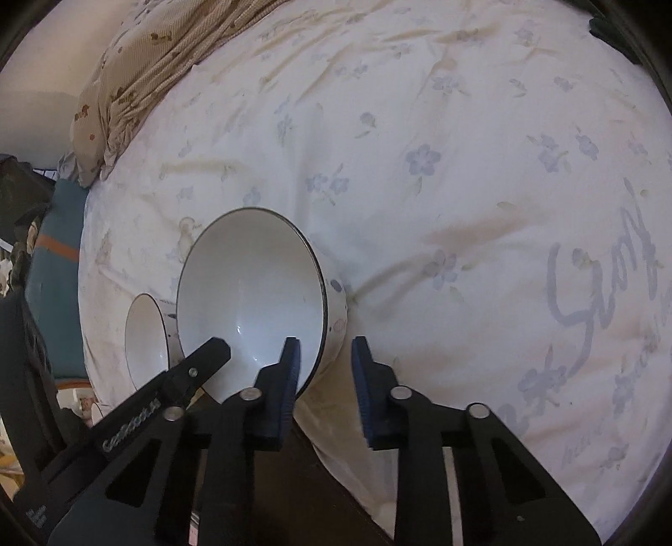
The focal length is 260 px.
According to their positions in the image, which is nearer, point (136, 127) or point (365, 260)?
point (365, 260)

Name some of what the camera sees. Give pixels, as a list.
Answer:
- crumpled beige blanket (138, 71)

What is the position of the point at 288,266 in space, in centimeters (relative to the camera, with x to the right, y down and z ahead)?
(-2.2, -0.8, 15.1)

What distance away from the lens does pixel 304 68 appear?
0.212 metres

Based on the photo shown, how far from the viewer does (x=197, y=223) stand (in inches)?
9.09

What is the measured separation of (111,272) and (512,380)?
567 mm

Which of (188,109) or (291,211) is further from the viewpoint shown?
(188,109)

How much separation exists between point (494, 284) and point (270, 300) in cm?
13.2

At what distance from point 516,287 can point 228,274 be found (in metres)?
0.172

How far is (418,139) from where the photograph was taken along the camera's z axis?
0.147 m

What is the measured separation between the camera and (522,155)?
0.113 metres

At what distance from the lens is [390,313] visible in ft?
0.464

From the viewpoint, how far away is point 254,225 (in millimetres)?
143

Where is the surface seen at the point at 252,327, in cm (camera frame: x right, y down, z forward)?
(-4.9, 3.2, 16.6)

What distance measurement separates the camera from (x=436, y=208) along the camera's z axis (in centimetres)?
13.7

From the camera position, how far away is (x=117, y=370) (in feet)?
1.112

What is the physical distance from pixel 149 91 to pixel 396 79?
0.725 metres

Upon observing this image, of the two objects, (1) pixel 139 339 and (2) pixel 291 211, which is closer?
(2) pixel 291 211
